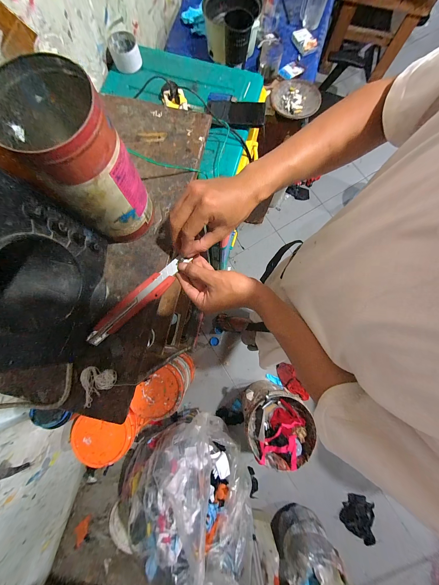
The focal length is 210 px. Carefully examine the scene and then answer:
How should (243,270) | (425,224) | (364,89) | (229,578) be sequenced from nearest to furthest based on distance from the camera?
(425,224) → (364,89) → (229,578) → (243,270)

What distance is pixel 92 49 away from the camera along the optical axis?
59.1 cm

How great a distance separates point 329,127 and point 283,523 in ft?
5.413

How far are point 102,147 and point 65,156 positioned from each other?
1.41 inches

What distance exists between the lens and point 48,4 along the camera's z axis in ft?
1.516

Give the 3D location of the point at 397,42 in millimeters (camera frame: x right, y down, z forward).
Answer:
(1284, -1803, 1540)

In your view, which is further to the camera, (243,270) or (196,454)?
(243,270)

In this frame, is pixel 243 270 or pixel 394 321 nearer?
pixel 394 321

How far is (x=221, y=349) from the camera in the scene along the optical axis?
4.606ft

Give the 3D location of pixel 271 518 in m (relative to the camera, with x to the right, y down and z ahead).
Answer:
(0.280, 1.204, 1.137)

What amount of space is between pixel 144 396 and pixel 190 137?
866 millimetres

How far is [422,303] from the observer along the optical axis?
6.23 inches

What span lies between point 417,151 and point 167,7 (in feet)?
4.074

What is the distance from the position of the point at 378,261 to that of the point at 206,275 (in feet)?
0.665

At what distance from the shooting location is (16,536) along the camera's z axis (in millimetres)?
801

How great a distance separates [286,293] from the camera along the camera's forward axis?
14.91 inches

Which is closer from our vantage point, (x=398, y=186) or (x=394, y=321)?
(x=394, y=321)

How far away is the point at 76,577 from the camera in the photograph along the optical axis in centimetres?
118.2

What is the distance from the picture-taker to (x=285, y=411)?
1049 millimetres

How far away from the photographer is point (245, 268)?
1.545m

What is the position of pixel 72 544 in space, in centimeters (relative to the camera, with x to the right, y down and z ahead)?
(-83.5, 143.0, 121.0)

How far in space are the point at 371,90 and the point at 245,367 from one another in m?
1.331

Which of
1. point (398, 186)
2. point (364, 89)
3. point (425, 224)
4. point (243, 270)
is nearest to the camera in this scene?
point (425, 224)
